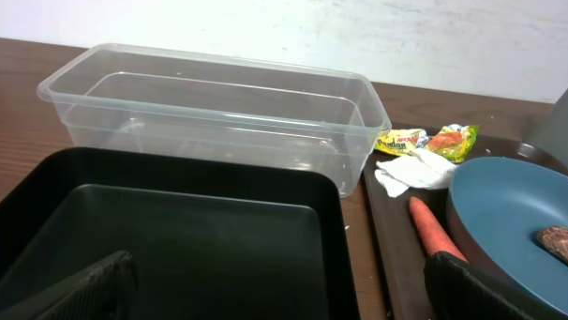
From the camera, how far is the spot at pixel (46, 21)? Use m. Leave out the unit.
0.542
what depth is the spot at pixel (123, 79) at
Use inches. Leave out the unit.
14.5
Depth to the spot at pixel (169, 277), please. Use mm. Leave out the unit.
243
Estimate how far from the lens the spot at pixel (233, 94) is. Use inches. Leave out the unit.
15.1
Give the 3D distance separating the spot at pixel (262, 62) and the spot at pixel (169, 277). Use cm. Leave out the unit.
25.8
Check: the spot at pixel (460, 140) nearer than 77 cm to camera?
yes
